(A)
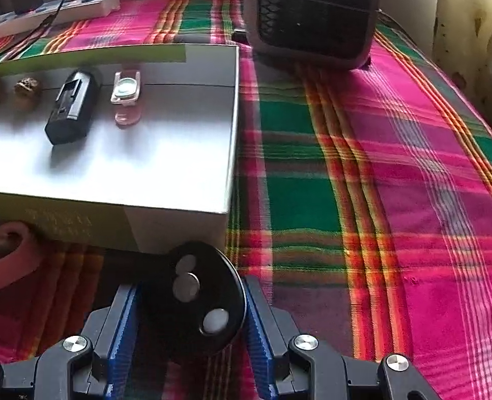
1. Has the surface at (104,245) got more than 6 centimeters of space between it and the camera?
Yep.
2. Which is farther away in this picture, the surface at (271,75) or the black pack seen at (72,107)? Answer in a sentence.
Between the surface at (271,75) and the black pack seen at (72,107), the more distant from the lens is the surface at (271,75).
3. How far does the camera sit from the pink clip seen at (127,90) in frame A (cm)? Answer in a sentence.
Measured from the camera, the pink clip seen at (127,90) in frame A is 17.7 centimeters away.
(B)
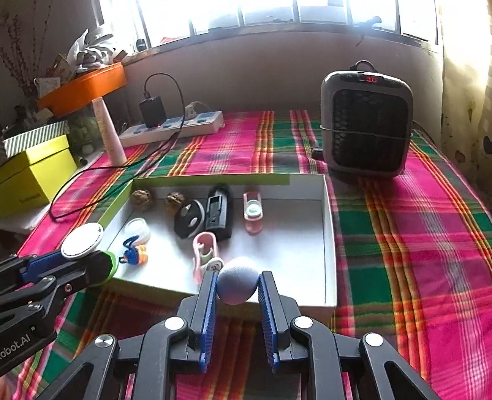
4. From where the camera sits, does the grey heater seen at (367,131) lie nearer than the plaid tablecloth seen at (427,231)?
Nope.
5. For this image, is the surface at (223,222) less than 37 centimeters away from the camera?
Yep.
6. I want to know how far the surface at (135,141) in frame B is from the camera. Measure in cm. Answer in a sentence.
Along the camera's viewing axis, the surface at (135,141) in frame B is 48.5 centimeters out.
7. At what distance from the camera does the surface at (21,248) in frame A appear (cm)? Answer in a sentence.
The surface at (21,248) in frame A lies at roughly 10.9 centimeters from the camera.
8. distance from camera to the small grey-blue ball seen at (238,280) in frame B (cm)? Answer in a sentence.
The small grey-blue ball seen at (238,280) in frame B has a depth from the camera of 10.6 centimeters.
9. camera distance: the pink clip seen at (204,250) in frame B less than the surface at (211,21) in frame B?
Yep.
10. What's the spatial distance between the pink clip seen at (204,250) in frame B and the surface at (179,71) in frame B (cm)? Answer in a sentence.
From the pink clip seen at (204,250) in frame B to the surface at (179,71) in frame B it is 55.8 centimeters.
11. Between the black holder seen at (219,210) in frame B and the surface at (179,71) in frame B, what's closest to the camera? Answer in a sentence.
In the depth comparison of the black holder seen at (219,210) in frame B and the surface at (179,71) in frame B, the closer one is the black holder seen at (219,210) in frame B.
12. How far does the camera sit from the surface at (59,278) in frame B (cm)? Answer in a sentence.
The surface at (59,278) in frame B has a depth from the camera of 9.5 centimeters.
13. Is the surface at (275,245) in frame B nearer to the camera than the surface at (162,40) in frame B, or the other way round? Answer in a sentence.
Weighing the surface at (162,40) in frame B against the surface at (275,245) in frame B for camera distance, the nearer is the surface at (275,245) in frame B.
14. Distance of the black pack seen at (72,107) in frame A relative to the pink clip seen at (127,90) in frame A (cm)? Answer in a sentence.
Measured in 3D, the distance from the pink clip seen at (127,90) in frame A to the black pack seen at (72,107) in frame A is 3.7 centimeters.
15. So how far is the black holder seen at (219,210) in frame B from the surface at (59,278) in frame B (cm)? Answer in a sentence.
The estimated distance from the surface at (59,278) in frame B to the black holder seen at (219,210) in frame B is 15.9 centimeters.
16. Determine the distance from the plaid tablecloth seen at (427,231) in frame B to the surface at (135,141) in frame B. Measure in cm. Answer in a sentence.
distance from the plaid tablecloth seen at (427,231) in frame B to the surface at (135,141) in frame B is roughly 56.2 centimeters
